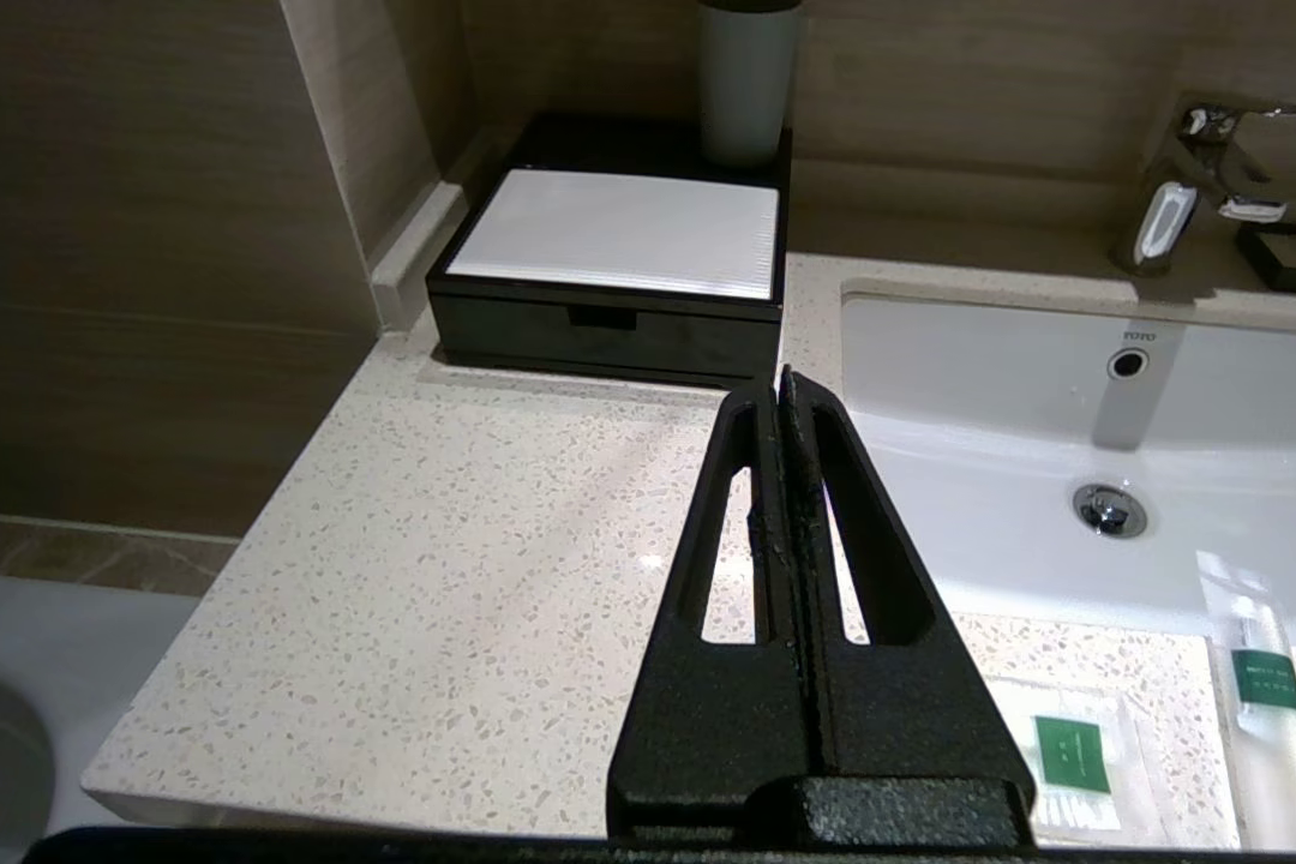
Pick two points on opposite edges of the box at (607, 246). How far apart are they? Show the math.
Actual size ≈ 21.1 cm
Edge pixels: (457, 233), (784, 262)
Apparent size = √((784 - 457)² + (262 - 233)²) = 328 px
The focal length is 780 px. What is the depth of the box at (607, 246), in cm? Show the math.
Depth = focal length × actual size / apparent size = 780 × 21.1 / 328 = 50.2 cm
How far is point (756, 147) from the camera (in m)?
0.585
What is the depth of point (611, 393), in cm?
49.4
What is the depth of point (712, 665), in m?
0.080
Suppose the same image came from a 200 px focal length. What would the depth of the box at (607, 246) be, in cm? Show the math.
Depth = focal length × actual size / apparent size = 200 × 21.1 / 328 = 12.9 cm
